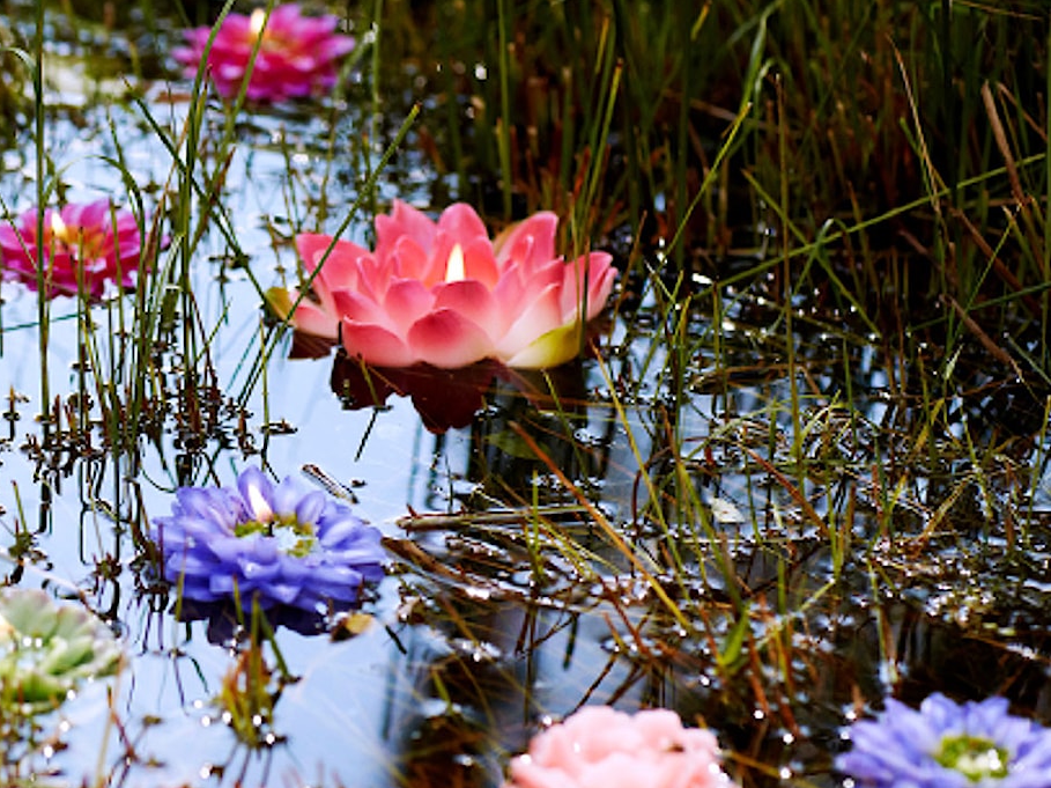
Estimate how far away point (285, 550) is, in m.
2.027
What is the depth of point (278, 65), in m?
2.800
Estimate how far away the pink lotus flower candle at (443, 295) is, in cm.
225.2
